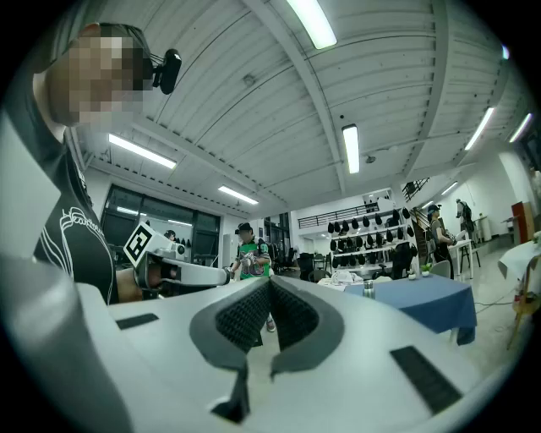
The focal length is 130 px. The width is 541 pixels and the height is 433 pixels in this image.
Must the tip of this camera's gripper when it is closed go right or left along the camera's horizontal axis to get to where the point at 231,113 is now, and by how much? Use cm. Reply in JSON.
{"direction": "left", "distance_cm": 50.6}

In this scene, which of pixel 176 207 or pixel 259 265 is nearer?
pixel 259 265

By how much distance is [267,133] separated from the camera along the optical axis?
1765mm

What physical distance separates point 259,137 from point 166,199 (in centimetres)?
319.5

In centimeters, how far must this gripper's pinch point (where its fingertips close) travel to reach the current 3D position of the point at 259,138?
216.0

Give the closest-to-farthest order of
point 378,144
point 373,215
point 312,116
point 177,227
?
point 312,116, point 378,144, point 373,215, point 177,227

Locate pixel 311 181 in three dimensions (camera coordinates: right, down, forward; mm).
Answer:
(1077, -851, 3136)

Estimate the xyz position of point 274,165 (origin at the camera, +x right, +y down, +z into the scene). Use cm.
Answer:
(9.5, -100.6, 251.0)

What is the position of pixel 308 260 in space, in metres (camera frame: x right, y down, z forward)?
(1.096, 1.298, 3.356)

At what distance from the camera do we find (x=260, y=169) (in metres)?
2.628

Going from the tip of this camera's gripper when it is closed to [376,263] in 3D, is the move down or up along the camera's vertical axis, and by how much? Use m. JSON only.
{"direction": "down", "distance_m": 1.044}

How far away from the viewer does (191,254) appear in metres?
3.438

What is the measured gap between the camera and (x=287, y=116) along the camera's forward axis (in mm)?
1494

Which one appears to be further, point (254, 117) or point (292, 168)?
point (292, 168)

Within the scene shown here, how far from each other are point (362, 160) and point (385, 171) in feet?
3.509

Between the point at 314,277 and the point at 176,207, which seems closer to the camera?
the point at 314,277

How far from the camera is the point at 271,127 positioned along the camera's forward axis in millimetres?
1665

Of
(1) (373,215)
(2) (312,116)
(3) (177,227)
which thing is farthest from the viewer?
(3) (177,227)

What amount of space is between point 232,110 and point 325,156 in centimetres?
183.2

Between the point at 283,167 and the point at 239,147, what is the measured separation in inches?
39.95

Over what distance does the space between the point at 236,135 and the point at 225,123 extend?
0.274 meters

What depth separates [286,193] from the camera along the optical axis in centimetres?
373.0

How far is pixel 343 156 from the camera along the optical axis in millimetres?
2214

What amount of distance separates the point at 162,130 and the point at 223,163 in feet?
3.993

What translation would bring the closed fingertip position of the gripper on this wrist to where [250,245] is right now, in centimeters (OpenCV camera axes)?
(-27.6, 41.3, 174.8)

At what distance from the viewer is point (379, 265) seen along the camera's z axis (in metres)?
2.001

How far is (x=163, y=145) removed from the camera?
1.660 m
